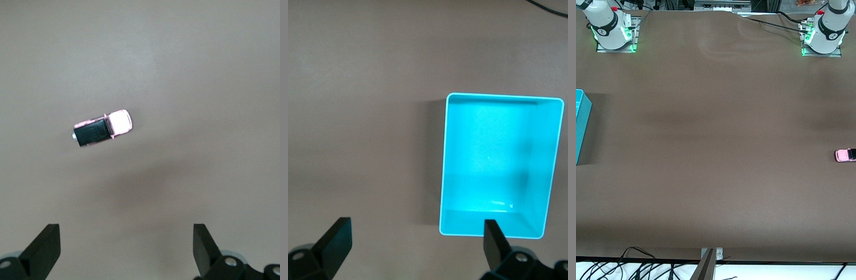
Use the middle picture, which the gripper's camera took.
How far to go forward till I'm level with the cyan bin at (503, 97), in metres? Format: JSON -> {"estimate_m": 0.338}
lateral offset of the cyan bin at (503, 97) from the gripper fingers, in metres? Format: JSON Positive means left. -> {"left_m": -0.163}
